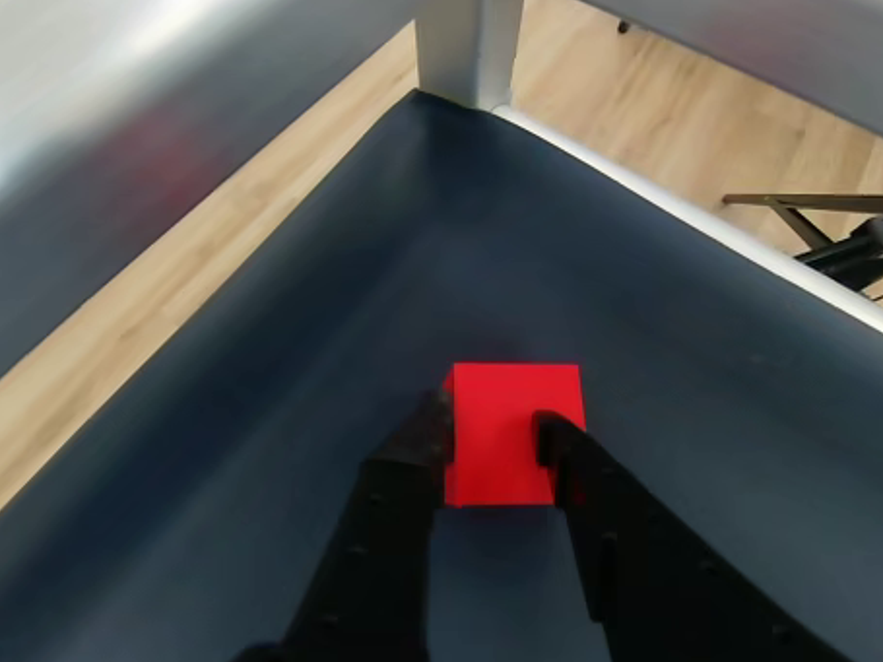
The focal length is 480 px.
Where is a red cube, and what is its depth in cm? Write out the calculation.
Location: (515, 428)
Edge pixels: (514, 506), (516, 363)
Size in the image = √((516 − 514)² + (506 − 363)²) = 143 px
Physical size ≈ 3.2 cm
Distance from the camera = focal length × physical size / size in the image = 480 × 3.2 / 143 = 10.7 cm
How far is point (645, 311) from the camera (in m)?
0.14
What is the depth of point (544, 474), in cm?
11.2
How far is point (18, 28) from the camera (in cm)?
6.2
